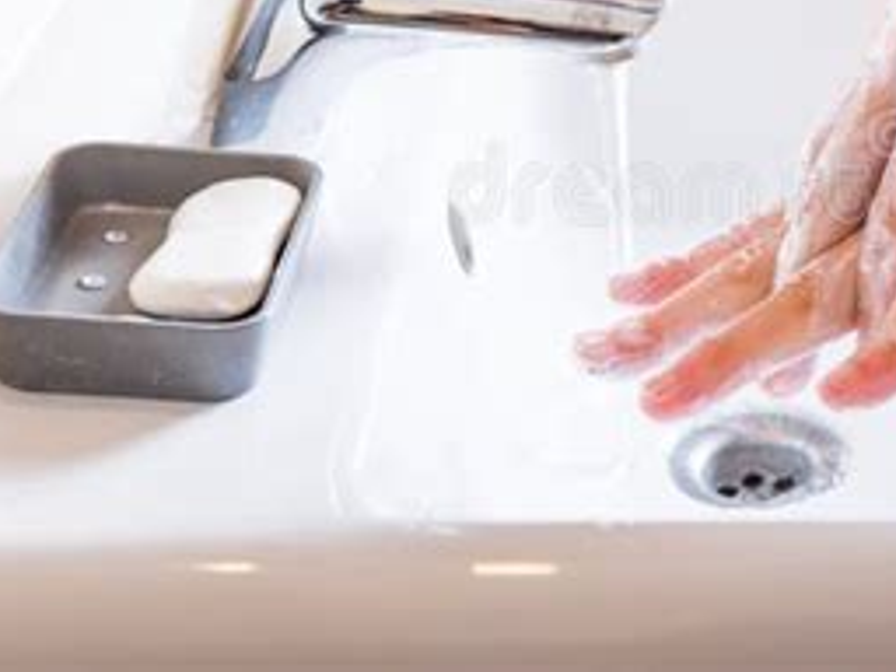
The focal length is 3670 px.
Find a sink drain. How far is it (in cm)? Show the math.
Location: (757, 460)
Edges: (673, 467), (841, 456)
Size in pixels = √((841 − 673)² + (467 − 456)²) = 168 px
True size ≈ 5.9 cm
Depth = focal length × true size / size in pixels = 3670 × 5.9 / 168 = 128.9 cm
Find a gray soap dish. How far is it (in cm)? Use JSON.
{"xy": [96, 264], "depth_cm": 113.9}
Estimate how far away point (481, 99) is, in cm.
136.6
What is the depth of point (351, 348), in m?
1.14
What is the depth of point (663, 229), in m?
1.40
